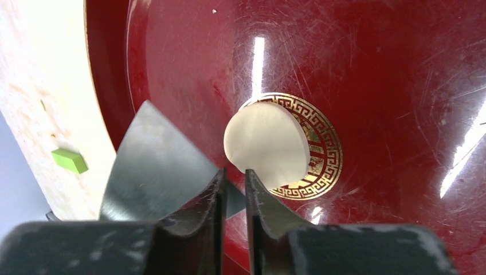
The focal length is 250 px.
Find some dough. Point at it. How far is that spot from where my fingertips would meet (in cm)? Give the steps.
Where the fingertips would meet: pixel (236, 173), depth ≈ 14.9 cm
Dough: pixel (265, 140), depth ≈ 14.1 cm
Ahead = object depth − fingertip depth = 14.1 − 14.9 = -0.8 cm
Right of the fingertips ≈ 1.7 cm
Down from the fingertips ≈ -2.0 cm
Total distance = √(ahead² + right² + down²) = √((-0.8)² + 1.7² + (-2.0)²) = 2.7 cm
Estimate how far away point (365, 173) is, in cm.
12.5
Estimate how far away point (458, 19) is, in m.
0.08
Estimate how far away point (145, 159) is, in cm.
15.0
